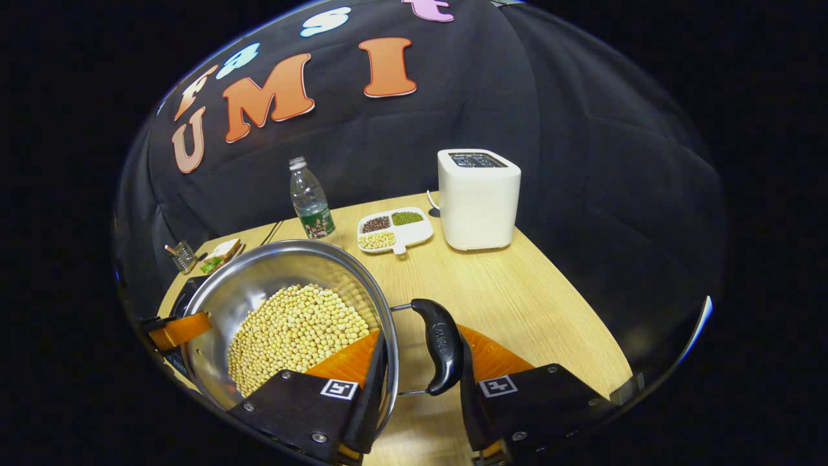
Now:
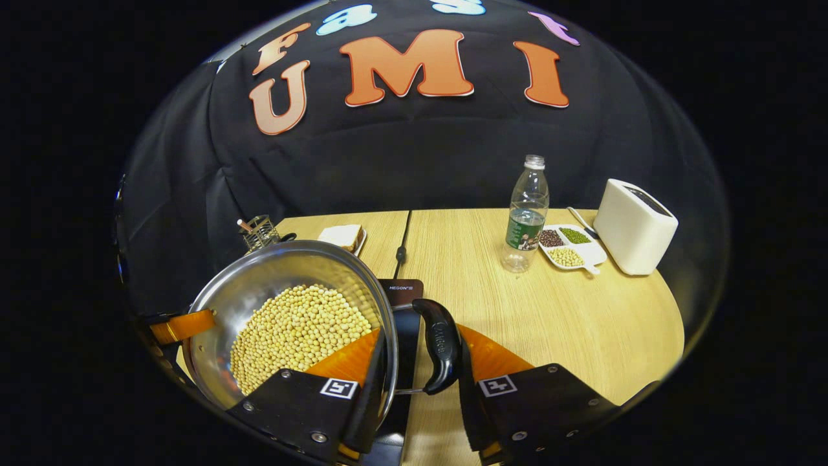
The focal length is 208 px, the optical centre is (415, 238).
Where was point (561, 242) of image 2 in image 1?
[387, 226]
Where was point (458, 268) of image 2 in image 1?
hidden
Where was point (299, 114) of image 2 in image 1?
[200, 153]
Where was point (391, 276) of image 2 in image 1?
hidden
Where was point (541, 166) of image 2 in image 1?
[300, 166]
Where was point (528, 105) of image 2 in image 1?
[369, 102]
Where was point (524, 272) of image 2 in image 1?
hidden
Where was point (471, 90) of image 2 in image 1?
[312, 106]
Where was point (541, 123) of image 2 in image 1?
[384, 116]
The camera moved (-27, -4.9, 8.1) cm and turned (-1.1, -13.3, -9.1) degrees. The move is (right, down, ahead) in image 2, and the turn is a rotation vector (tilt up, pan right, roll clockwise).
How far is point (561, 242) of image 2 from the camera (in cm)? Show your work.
In image 1: (387, 226)
Lens distortion: too large to triangulate
Depth ≈ 36.8 cm
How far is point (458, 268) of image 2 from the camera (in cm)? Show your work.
In image 1: hidden, so can't triangulate
Depth ≈ 37.2 cm
